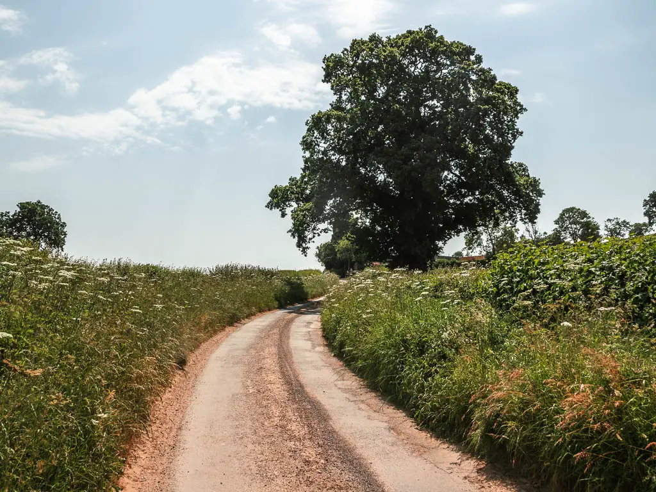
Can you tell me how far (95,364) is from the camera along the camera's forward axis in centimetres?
616

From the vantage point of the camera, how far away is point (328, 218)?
31156 millimetres

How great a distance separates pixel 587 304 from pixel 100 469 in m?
7.11

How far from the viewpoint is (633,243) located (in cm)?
803

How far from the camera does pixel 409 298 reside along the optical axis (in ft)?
39.0

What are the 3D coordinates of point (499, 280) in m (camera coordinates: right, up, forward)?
(3.90, -0.78, 10.05)

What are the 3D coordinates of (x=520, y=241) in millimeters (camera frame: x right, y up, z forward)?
(4640, 100, 10656)

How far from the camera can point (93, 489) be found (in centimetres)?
445

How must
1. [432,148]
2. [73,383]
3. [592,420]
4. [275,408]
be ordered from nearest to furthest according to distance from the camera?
[592,420] < [73,383] < [275,408] < [432,148]

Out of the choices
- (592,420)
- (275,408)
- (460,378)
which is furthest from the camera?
(275,408)

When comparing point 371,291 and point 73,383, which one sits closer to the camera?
point 73,383

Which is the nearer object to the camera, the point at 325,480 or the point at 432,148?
the point at 325,480

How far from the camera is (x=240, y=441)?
6.22m

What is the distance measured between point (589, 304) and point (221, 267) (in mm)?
23785

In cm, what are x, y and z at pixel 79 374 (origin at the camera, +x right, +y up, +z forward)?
(-319, -165, 569)

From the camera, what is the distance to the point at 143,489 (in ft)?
16.3

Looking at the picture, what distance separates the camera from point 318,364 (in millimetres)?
11430

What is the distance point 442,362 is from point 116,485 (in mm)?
4993

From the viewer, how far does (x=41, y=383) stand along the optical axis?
506 centimetres

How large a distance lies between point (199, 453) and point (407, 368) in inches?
150

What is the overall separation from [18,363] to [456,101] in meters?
27.8

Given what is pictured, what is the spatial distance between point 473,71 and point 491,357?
2717 centimetres

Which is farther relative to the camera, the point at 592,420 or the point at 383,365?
the point at 383,365
